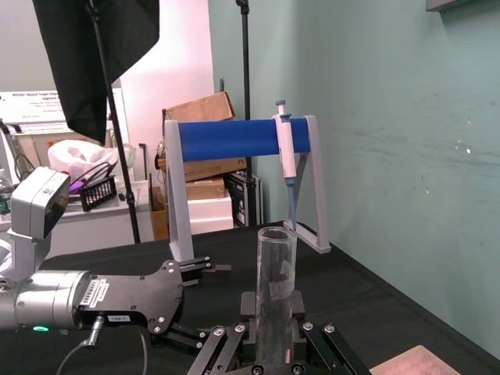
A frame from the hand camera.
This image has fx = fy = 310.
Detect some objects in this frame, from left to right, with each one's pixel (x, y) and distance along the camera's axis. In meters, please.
- white plastic bag: [73, 157]; 1.263 m
- black plastic basket: [93, 195]; 1.166 m
- black softbox light: [128, 29]; 1.054 m
- cardboard box: [158, 209]; 2.244 m
- white box: [198, 226]; 1.725 m
- white box: [212, 208]; 1.727 m
- cardboard box: [213, 188]; 1.781 m
- cardboard box: [218, 106]; 1.733 m
- blue and gray pipette stand: [296, 141]; 0.616 m

